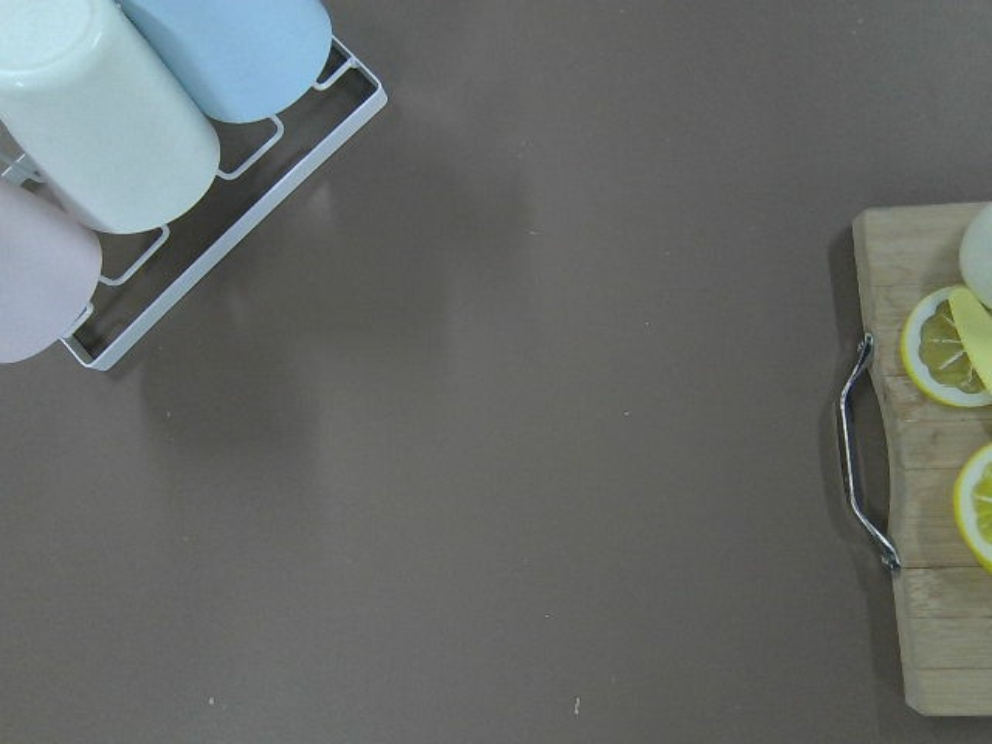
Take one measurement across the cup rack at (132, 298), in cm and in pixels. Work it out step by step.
True size ≈ 23.4 cm
Opposite edges: (63, 341), (357, 59)
Size in the image = √((357 - 63)² + (341 - 59)²) = 407 px
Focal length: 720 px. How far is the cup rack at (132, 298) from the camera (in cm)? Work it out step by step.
Depth = focal length × true size / size in the image = 720 × 23.4 / 407 = 41.4 cm
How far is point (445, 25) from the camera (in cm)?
41.9
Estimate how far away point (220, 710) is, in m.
0.375
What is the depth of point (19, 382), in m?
0.416
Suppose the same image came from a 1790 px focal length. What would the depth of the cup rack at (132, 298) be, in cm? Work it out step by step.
Depth = focal length × true size / size in the image = 1790 × 23.4 / 407 = 102.9 cm
